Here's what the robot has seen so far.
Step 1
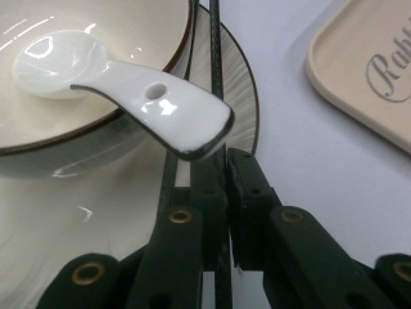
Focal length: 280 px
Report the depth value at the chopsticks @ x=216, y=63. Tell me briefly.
From the lens, the chopsticks @ x=216, y=63 are about 150 millimeters away.

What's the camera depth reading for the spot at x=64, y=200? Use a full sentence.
The camera is separated from the spot at x=64, y=200 by 132 millimeters.

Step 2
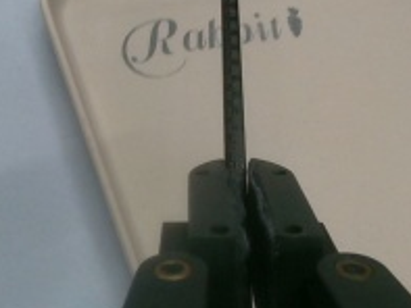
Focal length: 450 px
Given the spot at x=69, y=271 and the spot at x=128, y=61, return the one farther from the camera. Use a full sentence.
Of the spot at x=69, y=271 and the spot at x=128, y=61, the camera is farther from the spot at x=128, y=61.

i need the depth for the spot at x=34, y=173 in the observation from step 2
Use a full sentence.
The spot at x=34, y=173 in the observation from step 2 is at a depth of 167 millimeters.

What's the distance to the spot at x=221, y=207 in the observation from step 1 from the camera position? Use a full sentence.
The spot at x=221, y=207 in the observation from step 1 is at a depth of 78 millimeters.

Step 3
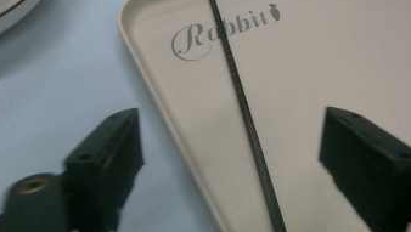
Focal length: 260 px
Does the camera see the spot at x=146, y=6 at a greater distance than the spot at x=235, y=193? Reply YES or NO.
YES

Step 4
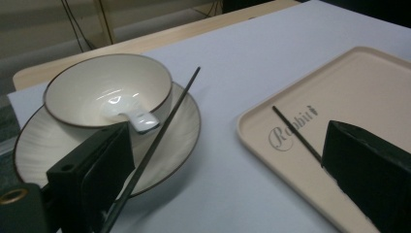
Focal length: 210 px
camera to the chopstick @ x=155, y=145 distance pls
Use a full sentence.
The distance from the camera to the chopstick @ x=155, y=145 is 201 millimeters.

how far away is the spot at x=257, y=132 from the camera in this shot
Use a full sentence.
Measured from the camera, the spot at x=257, y=132 is 262 millimeters away.

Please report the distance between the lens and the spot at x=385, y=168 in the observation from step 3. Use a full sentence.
From the lens, the spot at x=385, y=168 in the observation from step 3 is about 69 millimeters away.

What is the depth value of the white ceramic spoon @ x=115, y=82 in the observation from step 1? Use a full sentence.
The white ceramic spoon @ x=115, y=82 in the observation from step 1 sits 80 millimeters from the camera.

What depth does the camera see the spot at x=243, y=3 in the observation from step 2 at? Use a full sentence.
Looking through the camera, the spot at x=243, y=3 in the observation from step 2 is about 236 millimeters away.

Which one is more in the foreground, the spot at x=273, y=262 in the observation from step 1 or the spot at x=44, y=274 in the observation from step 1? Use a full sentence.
Comparing the spot at x=273, y=262 in the observation from step 1 with the spot at x=44, y=274 in the observation from step 1, the nearer to the camera is the spot at x=273, y=262 in the observation from step 1.

